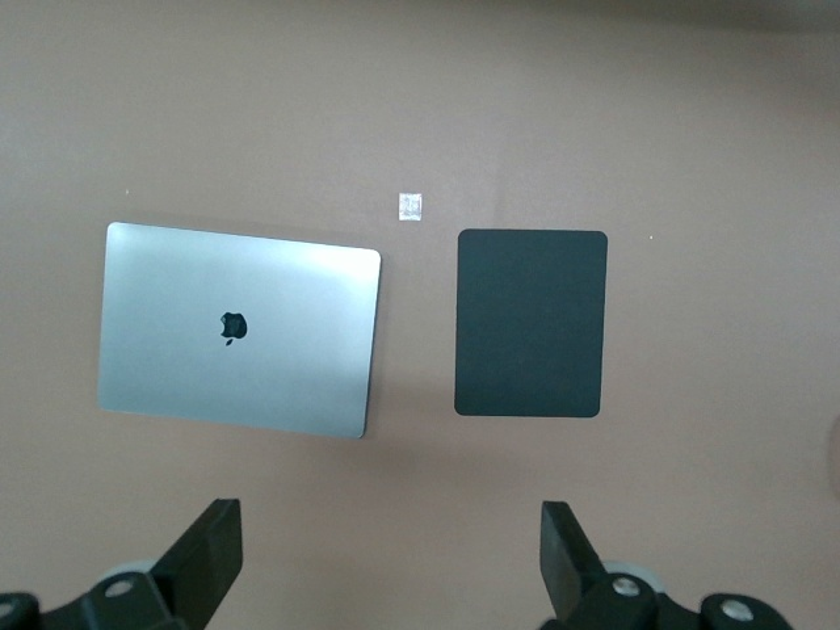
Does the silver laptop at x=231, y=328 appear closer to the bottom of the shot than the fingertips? no
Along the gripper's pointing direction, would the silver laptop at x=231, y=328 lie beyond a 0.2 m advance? yes
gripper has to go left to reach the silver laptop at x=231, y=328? yes
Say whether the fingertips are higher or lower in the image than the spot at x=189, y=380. lower
